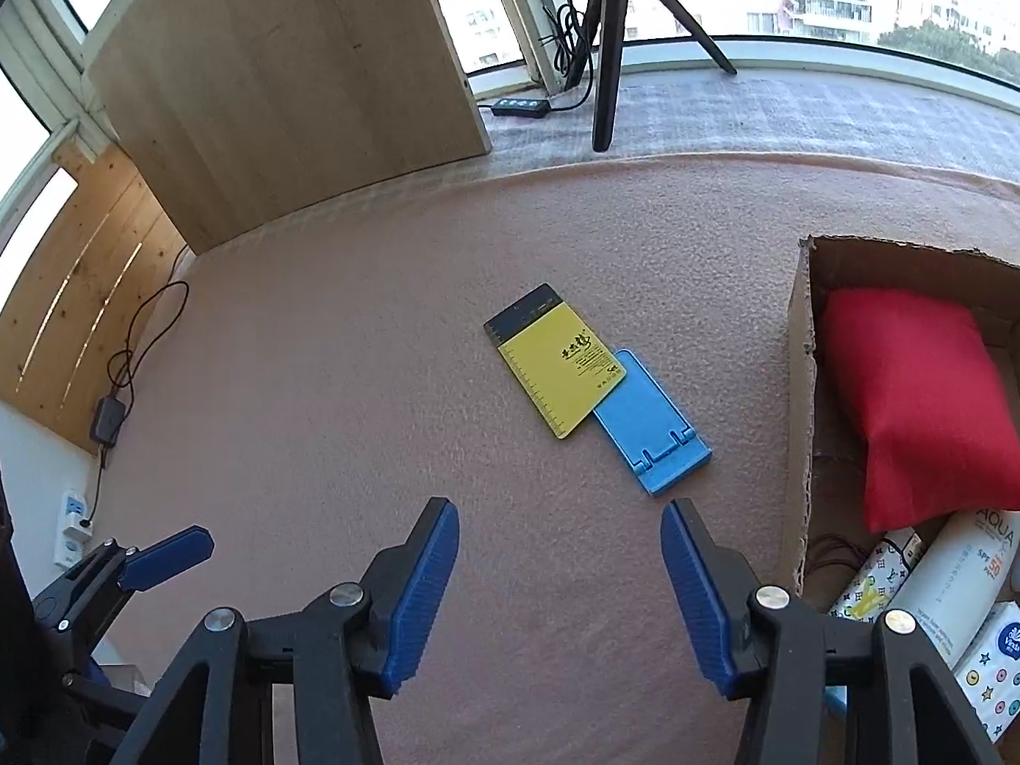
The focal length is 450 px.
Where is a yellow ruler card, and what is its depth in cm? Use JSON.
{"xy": [553, 353], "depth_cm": 25.9}
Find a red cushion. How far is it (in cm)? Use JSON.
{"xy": [916, 380], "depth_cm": 14.2}
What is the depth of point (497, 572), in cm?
21.6
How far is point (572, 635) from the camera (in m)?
0.192
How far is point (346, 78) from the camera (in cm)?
32.2
